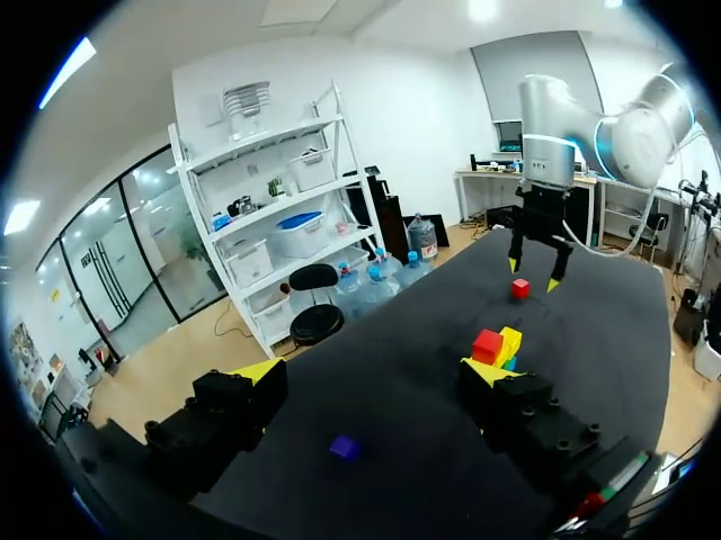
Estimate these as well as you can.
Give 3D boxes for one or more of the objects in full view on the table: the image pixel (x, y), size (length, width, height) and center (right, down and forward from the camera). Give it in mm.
blue cube: [343, 446], [30, 29, 31], [-20, 250, 258] mm

